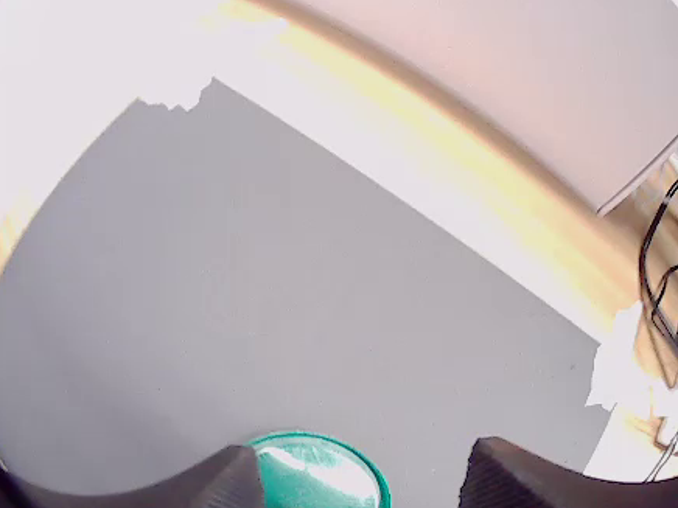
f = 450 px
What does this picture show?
A grey mat taped to a wooden surface, with a round green object between two dark gripper fingers at the bottom edge and black cables at the right.
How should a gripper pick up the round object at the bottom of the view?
Grip it gently by opposite edges.
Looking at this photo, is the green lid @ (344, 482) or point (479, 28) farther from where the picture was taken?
point (479, 28)
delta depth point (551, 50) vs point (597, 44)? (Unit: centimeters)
2.9
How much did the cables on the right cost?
The photo can't show what the cables cost.
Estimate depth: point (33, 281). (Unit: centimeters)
19.3
